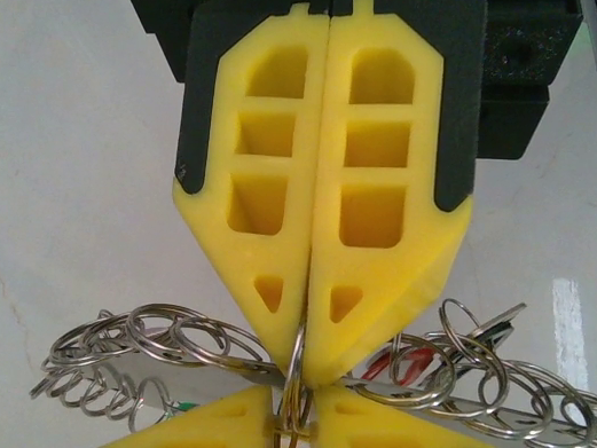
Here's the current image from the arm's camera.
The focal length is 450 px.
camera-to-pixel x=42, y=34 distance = 19.1 in
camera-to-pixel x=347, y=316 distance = 2.8 in
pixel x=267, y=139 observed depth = 3.3 in
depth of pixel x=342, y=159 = 3.0 in
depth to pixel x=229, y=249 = 3.0 in
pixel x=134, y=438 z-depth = 2.7 in
